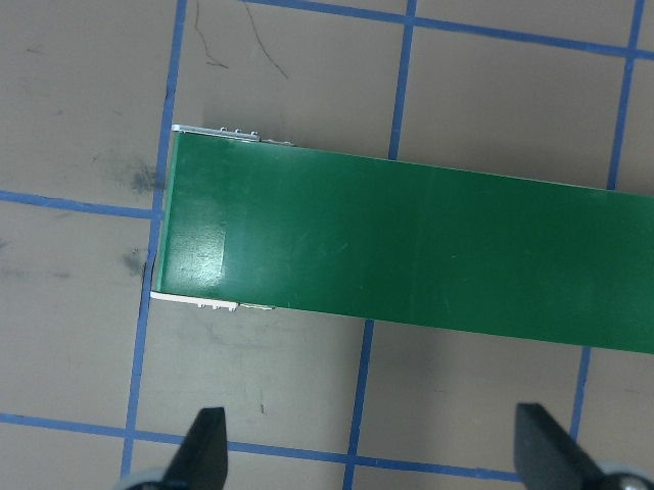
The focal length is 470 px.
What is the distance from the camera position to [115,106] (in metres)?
0.499

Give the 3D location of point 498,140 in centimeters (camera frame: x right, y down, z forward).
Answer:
(18.0, -11.2, 51.1)

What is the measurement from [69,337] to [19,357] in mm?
58

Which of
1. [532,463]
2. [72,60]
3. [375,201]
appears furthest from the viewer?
[72,60]

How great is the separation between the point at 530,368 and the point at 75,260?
50.5cm

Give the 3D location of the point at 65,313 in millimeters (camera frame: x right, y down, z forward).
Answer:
(-283, 74, 503)

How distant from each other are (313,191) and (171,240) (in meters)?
0.138

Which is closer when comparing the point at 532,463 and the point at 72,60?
the point at 532,463

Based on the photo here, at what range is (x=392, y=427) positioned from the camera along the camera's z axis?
51.5 centimetres

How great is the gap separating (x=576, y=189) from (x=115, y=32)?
0.493 m

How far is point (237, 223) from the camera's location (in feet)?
1.431

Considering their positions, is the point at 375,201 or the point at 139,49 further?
the point at 139,49

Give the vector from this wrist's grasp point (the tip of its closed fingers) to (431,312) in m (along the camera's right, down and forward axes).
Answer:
(0.081, 0.005, 0.279)

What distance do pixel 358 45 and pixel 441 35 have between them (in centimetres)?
9.1

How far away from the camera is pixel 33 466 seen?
1.658 feet

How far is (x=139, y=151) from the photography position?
501 mm

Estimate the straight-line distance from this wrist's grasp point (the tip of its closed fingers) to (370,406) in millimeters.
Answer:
374

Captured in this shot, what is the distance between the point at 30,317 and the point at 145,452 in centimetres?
19.0

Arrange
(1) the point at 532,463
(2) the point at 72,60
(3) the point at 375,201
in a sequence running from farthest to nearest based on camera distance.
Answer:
(2) the point at 72,60, (3) the point at 375,201, (1) the point at 532,463

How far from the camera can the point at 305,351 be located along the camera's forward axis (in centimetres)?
51.0

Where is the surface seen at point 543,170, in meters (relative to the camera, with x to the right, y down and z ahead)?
(0.230, -0.080, 0.513)

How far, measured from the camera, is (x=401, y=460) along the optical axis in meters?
0.516

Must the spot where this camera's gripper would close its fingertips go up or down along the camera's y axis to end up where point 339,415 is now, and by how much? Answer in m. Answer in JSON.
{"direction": "down", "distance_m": 0.128}

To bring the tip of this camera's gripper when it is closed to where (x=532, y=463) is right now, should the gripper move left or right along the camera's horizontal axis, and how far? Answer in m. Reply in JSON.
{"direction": "right", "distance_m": 0.045}

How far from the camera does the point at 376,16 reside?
50.4cm

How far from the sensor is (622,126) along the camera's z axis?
20.24 inches

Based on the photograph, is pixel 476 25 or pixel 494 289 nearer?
pixel 494 289
